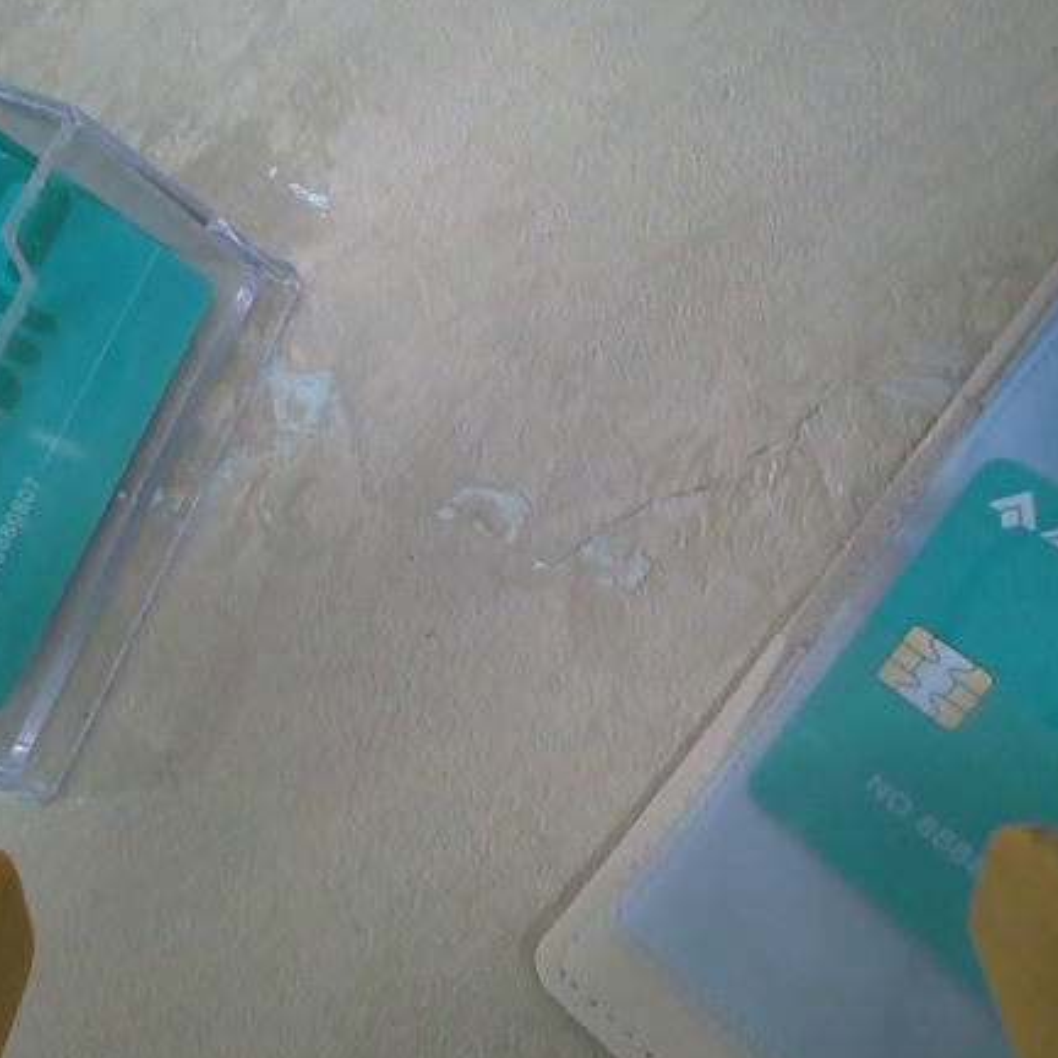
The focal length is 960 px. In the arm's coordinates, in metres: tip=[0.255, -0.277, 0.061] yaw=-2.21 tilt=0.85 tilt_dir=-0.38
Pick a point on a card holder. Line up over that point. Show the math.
Card holder: pixel (762, 990)
Where the gripper would land: (578, 880)
Gap right in the picture ≈ 0.024 m
Gap up in the picture ≈ -0.014 m
Picture right, in the arm's axes = (cos(yaw), sin(yaw)) = (cos(-2.21), sin(-2.21)) = (-0.597, -0.803)
Picture up, in the arm's axes = (-sin(yaw), cos(yaw)) = (0.803, -0.597)
Move = gap right · picture right + gap up · picture up = 0.024 · (-0.597, -0.803) + (-0.014) · (0.803, -0.597) = (-0.026, -0.011) m
Target = tip + move = (0.255, -0.277) + (-0.026, -0.011) = (0.229, -0.288) m
Length of the move = √((-0.026)² + (-0.011)²) = 0.028 m
Lined up before moving (within 0.02 m)? 0.028 ≥ 0.02, so no
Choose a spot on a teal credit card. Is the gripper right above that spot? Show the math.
Teal credit card: pixel (1049, 669)
Where the gripper would land: (578, 880)
Gap right in the picture ≈ 0.062 m
Gap up in the picture ≈ 0.024 m
Picture right, in the arm's axes = (cos(yaw), sin(yaw)) = (cos(-2.21), sin(-2.21)) = (-0.597, -0.803)
Picture up, in the arm's axes = (-sin(yaw), cos(yaw)) = (0.803, -0.597)
Move = gap right · picture right + gap up · picture up = 0.062 · (-0.597, -0.803) + 0.024 · (0.803, -0.597) = (-0.018, -0.064) m
Target = tip + move = (0.255, -0.277) + (-0.018, -0.064) = (0.237, -0.341) m
Length of the move = √((-0.018)² + (-0.064)²) = 0.066 m
Lined up (within 0.02 m)? 0.066 ≥ 0.02, so no
